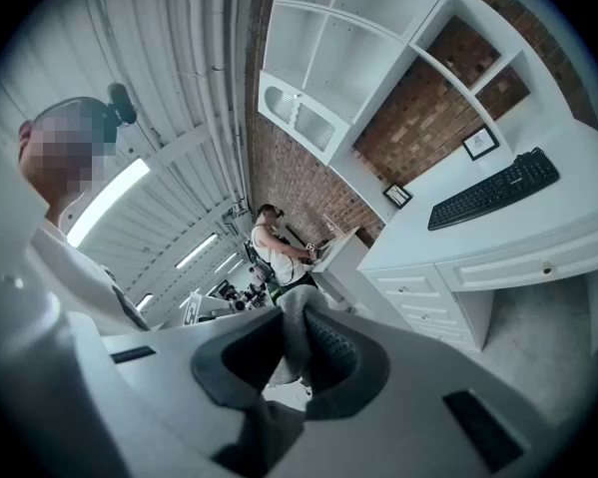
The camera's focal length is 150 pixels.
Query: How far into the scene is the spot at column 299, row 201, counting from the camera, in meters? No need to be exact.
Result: 2.02 m from the camera.
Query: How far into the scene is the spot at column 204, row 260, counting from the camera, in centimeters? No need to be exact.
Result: Roughly 405 cm.
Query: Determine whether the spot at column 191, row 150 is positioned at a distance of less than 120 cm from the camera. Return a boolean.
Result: false
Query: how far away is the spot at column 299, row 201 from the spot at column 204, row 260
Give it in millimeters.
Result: ~3672 mm
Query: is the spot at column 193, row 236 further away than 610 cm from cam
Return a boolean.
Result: false
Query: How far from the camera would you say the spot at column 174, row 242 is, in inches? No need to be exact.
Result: Close to 110 in.
